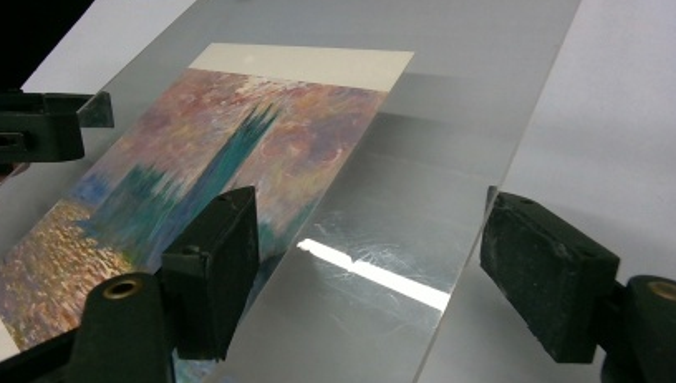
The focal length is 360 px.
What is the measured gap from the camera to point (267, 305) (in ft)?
0.272

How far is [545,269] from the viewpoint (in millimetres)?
71

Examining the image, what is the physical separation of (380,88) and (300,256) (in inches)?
2.86

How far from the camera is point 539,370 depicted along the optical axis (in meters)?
0.104

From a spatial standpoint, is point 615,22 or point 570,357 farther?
point 615,22

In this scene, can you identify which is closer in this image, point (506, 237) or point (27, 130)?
point (506, 237)

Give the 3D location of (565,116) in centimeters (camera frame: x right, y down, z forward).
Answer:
(8.3, -2.7, 13.0)

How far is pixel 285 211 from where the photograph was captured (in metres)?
0.103

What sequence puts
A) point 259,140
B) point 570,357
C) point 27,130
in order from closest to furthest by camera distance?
point 570,357 → point 259,140 → point 27,130

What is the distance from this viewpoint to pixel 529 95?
13.7 centimetres

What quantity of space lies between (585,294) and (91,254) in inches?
6.10

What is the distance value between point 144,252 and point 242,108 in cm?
7.1

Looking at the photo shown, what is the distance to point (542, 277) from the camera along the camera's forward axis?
2.84 inches

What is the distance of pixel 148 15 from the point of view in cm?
33.9

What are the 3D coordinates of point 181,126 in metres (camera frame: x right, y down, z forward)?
(-0.072, -0.030, 0.167)

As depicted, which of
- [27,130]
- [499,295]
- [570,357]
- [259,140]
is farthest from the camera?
[27,130]

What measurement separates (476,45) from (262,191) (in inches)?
4.54

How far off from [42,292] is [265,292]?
10.6 centimetres

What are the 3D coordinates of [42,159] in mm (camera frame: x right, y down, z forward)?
(-139, -15, 169)

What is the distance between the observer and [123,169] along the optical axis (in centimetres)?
16.3

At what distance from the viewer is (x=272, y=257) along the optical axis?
90mm

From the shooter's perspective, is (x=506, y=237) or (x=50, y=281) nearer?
(x=506, y=237)

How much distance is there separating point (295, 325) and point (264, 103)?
102 millimetres
